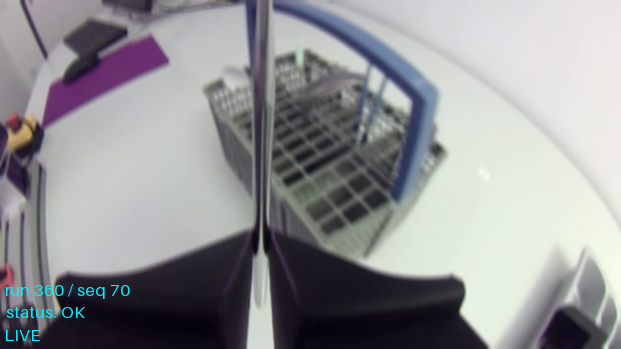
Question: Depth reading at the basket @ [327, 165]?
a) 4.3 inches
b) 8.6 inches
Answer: b

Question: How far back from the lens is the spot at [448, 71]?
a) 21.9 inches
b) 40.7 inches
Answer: a

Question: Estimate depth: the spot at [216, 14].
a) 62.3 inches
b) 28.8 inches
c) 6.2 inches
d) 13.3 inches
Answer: b

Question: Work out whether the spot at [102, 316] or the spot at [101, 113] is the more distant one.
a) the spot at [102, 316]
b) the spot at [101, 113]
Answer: b

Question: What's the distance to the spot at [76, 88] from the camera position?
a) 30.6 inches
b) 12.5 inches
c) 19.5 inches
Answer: c

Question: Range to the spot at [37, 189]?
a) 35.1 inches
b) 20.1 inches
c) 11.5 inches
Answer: c

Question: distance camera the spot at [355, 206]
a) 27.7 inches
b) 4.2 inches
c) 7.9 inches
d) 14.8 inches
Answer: c

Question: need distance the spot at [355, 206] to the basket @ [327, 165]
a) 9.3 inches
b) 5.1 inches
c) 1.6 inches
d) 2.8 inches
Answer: c

